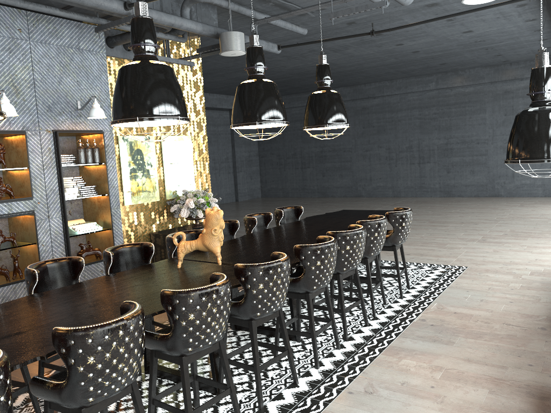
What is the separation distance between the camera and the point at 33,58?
5935mm

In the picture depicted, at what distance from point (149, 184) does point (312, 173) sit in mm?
12774

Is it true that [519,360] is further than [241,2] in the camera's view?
No

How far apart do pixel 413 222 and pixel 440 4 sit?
5.30 metres

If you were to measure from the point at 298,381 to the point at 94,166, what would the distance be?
4550 millimetres

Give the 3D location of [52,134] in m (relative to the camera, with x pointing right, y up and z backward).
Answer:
(-2.87, 0.87, -6.14)

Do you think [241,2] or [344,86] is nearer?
[241,2]

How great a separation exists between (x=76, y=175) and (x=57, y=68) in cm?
160

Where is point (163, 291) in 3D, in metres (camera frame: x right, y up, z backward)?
(-0.68, -0.54, -2.90)

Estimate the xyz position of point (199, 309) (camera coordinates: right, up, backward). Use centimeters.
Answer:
(-46, -65, -287)

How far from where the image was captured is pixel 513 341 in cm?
445

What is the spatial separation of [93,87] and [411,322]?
515cm

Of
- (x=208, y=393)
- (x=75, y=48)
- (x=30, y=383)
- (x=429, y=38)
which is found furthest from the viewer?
(x=429, y=38)

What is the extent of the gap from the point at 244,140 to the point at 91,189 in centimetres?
1415

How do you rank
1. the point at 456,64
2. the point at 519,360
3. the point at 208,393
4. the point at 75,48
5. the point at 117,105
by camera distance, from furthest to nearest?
1. the point at 456,64
2. the point at 75,48
3. the point at 519,360
4. the point at 208,393
5. the point at 117,105

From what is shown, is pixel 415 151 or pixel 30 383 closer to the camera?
pixel 30 383

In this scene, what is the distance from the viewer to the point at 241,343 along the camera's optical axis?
479 centimetres

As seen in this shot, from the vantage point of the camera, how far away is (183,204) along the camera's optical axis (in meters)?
7.90

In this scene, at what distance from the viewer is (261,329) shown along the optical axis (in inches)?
197

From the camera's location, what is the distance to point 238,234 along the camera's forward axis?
11.6 metres

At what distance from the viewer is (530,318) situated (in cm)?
502

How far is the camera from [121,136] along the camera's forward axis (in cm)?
731

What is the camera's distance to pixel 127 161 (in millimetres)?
7405
